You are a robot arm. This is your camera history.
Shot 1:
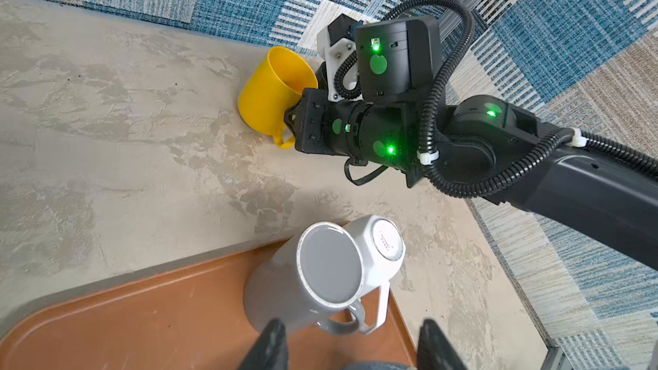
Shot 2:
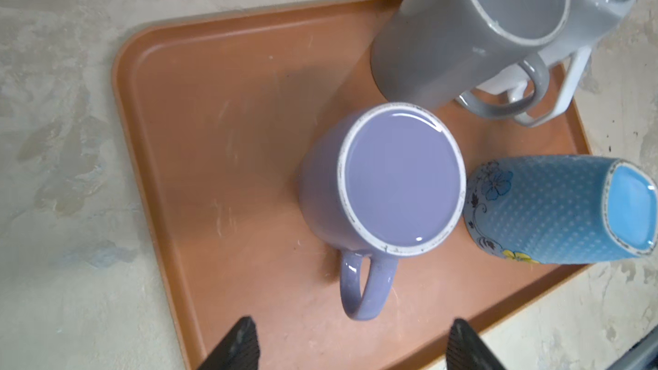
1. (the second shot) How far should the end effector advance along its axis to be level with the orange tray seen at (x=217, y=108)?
~150 millimetres.
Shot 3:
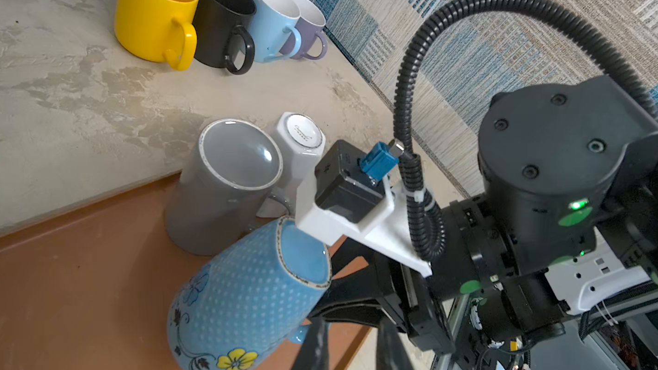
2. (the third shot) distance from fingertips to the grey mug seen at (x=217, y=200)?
~203 millimetres.
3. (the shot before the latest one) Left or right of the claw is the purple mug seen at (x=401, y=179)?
Right.
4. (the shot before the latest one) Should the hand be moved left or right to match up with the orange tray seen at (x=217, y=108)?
Left.
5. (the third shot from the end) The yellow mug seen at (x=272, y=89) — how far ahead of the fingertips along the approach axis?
~349 millimetres.
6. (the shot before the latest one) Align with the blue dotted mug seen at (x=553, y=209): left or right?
Right.
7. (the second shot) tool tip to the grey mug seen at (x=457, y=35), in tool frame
Right by 58 millimetres / up by 68 millimetres / forward by 118 millimetres.
